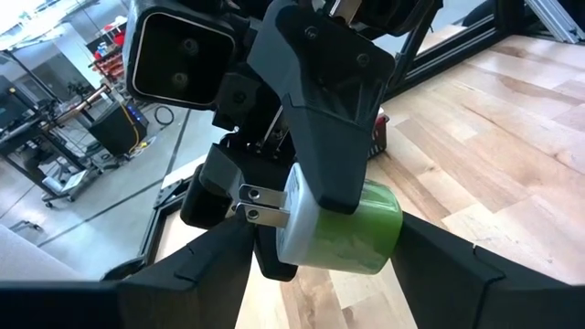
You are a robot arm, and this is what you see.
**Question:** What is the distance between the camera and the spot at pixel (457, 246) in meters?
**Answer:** 0.07m

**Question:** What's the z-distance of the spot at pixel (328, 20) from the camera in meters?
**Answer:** 0.11m

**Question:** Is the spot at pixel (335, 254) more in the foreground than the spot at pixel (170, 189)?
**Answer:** Yep

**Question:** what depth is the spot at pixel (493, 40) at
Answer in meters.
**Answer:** 0.51m

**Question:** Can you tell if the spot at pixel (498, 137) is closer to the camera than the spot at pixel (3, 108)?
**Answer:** Yep

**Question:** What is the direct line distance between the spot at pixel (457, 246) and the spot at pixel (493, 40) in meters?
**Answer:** 0.59m

